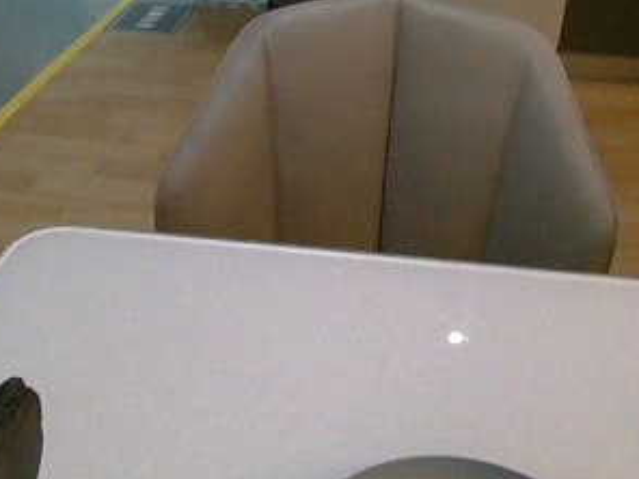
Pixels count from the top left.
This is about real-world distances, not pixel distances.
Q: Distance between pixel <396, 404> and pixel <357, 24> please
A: approximately 44.9 centimeters
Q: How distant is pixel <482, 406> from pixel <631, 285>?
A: approximately 24.7 centimeters
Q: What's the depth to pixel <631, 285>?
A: approximately 79.5 centimeters
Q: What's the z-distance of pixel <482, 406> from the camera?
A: approximately 63.3 centimeters
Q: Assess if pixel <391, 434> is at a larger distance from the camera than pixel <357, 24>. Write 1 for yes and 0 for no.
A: 0
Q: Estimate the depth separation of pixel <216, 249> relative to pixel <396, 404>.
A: approximately 20.3 centimeters
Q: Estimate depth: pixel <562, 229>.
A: approximately 87.0 centimeters
